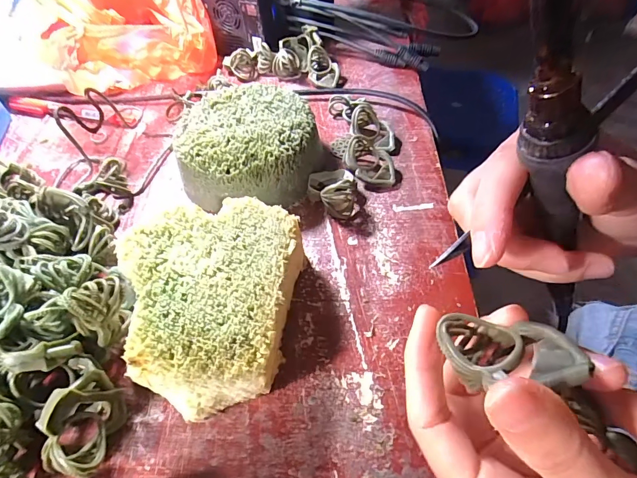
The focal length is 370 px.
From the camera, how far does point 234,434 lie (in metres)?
0.184

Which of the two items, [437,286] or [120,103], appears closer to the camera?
[437,286]

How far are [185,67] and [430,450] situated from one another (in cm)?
37.7

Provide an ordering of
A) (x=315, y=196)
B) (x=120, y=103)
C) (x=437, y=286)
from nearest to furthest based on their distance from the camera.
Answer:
(x=437, y=286), (x=315, y=196), (x=120, y=103)

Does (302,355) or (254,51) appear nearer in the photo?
(302,355)

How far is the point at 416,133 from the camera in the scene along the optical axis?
314mm

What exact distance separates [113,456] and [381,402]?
135mm

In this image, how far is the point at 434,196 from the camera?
0.270m

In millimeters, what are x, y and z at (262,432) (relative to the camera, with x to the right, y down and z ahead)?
(-28, 96, 184)

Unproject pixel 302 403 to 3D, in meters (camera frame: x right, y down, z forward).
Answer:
(-0.008, 0.085, 0.191)

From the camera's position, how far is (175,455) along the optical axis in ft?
0.591

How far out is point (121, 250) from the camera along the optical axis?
0.666 feet

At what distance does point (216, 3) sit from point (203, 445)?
38.1cm

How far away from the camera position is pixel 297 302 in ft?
0.740

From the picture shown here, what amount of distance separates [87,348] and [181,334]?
68 mm

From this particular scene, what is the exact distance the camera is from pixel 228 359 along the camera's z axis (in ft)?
0.547

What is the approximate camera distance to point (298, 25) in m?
0.393

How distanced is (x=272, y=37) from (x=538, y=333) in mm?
399

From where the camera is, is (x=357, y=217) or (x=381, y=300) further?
(x=357, y=217)

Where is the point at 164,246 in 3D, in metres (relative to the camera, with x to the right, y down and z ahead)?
(-0.087, 0.004, 0.207)

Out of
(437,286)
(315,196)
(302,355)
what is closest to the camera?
(302,355)

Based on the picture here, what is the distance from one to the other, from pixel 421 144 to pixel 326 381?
20.6cm

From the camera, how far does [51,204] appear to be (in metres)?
0.246
